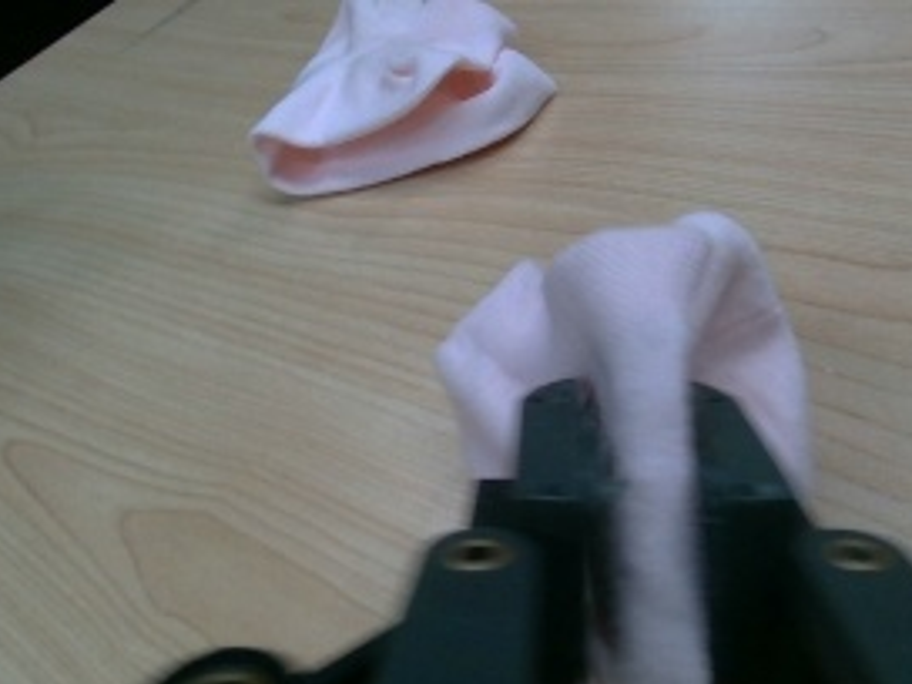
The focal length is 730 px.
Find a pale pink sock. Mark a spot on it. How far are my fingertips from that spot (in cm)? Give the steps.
Where the fingertips would meet: pixel (623, 444), depth ≈ 11.2 cm
Pale pink sock: pixel (417, 88), depth ≈ 21.4 cm
Forward = object depth − fingertip depth = 21.4 − 11.2 = 10.2 cm
Right of the fingertips ≈ -5.2 cm
Down from the fingertips ≈ -9.9 cm
Total distance = √(forward² + right² + down²) = √(10.2² + (-5.2)² + (-9.9)²) = 15.1 cm
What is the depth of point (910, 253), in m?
0.17
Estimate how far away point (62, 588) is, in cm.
16.8
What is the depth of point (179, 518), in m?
0.17
